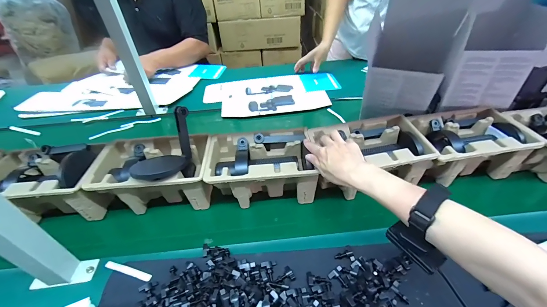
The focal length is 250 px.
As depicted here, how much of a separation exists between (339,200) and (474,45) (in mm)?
614

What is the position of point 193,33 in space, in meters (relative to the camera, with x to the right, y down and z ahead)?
(-0.353, -0.531, 1.094)

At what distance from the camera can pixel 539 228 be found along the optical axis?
453 mm

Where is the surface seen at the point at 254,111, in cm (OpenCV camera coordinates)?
(-5.9, -13.3, 79.2)

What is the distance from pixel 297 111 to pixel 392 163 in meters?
0.399

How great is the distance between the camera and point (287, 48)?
1496 millimetres

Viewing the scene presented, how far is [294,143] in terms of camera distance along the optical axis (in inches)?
20.73

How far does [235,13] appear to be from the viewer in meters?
1.385

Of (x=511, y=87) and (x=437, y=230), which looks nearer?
(x=437, y=230)

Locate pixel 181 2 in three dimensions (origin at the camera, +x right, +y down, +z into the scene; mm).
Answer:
(-385, -632, 1037)

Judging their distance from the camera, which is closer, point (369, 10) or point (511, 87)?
point (511, 87)

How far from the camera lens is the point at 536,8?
52.6 centimetres

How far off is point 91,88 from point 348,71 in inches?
42.09

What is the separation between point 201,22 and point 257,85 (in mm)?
455

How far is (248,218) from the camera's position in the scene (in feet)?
1.782

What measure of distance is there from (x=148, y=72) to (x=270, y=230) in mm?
831

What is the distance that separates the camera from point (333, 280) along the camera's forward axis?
0.403 m

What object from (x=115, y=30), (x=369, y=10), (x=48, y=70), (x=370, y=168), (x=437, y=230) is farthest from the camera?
(x=48, y=70)

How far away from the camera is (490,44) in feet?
2.191

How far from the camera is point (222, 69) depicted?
107.0 cm

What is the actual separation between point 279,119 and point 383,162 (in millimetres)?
387

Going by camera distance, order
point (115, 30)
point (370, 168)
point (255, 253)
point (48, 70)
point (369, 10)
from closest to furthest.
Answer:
point (370, 168) → point (255, 253) → point (115, 30) → point (369, 10) → point (48, 70)

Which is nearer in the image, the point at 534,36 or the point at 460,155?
the point at 460,155
